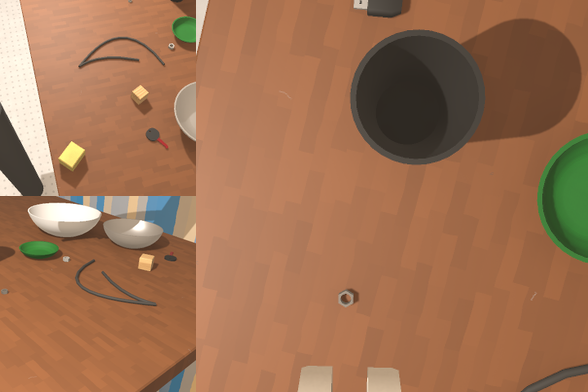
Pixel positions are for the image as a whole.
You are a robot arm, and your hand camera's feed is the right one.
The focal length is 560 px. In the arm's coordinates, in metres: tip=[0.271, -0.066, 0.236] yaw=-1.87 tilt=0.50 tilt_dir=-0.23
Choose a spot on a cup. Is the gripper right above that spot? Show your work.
Cup: at (417, 96)
Going straight down, the gripper lands at: (366, 232)
Gap right in the picture: about 0.030 m
Gap up in the picture: about 0.089 m
Picture right, in the arm's axes = (cos(yaw), sin(yaw)) = (cos(-1.87), sin(-1.87)) = (-0.295, -0.956)
Picture up, in the arm's axes = (-sin(yaw), cos(yaw)) = (0.956, -0.295)
Move = gap right * picture right + gap up * picture up = 0.030 * (-0.295, -0.956) + 0.089 * (0.956, -0.295) = (0.076, -0.055) m
Goal = tip + move = (0.271, -0.066) + (0.076, -0.055) = (0.347, -0.121) m
Distance to move = sqrt(0.076^2 + (-0.055)^2) = 0.094 m
Lined up (within 0.02 m)? 0.094 >= 0.02, so no
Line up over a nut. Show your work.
Nut: at (346, 304)
Going straight down, the gripper lands at: (366, 232)
Gap right in the picture: about -0.013 m
Gap up in the picture: about -0.047 m
Picture right, in the arm's axes = (cos(yaw), sin(yaw)) = (cos(-1.87), sin(-1.87)) = (-0.295, -0.956)
Picture up, in the arm's axes = (-sin(yaw), cos(yaw)) = (0.956, -0.295)
Move = gap right * picture right + gap up * picture up = -0.013 * (-0.295, -0.956) + (-0.047) * (0.956, -0.295) = (-0.041, 0.026) m
Goal = tip + move = (0.271, -0.066) + (-0.041, 0.026) = (0.230, -0.040) m
Distance to move = sqrt((-0.041)^2 + 0.026^2) = 0.049 m
Already lined up (within 0.02 m)? 0.049 >= 0.02, so no
